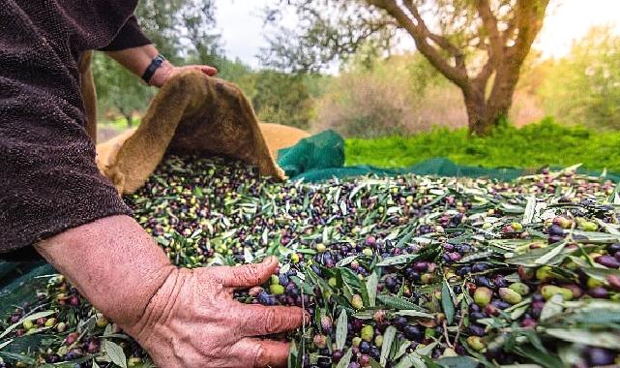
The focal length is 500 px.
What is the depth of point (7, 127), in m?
0.815
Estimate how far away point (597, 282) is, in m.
0.740
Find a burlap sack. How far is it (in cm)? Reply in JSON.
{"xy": [193, 132], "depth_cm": 159.7}
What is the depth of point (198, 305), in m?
0.839
